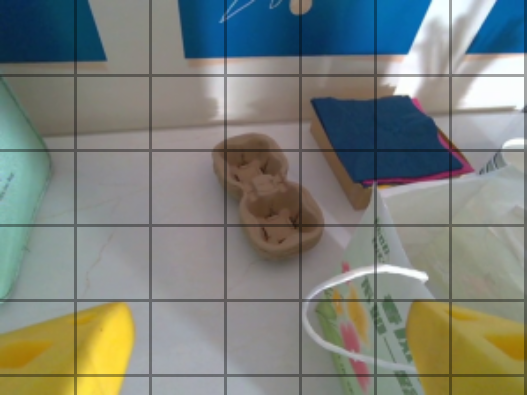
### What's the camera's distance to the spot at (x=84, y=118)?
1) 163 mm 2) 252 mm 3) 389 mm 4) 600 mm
4

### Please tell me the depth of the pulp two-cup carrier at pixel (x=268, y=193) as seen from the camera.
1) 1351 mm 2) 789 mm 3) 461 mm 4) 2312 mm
3

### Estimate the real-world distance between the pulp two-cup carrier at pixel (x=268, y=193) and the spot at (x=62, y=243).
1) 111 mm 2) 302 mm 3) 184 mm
2

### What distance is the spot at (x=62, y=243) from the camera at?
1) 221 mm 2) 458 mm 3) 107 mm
2

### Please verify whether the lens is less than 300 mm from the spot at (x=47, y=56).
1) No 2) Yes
1

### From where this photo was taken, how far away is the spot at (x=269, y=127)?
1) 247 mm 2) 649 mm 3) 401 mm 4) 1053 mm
2

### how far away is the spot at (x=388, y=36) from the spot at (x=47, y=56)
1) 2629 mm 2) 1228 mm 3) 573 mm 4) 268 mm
3

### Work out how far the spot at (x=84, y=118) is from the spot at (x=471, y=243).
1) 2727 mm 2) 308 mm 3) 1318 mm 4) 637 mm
4

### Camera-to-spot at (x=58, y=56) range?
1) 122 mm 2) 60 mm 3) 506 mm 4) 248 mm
3

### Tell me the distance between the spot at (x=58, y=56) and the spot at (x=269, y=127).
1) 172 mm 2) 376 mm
2

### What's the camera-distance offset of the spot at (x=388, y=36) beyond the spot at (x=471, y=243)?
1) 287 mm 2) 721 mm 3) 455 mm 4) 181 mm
1

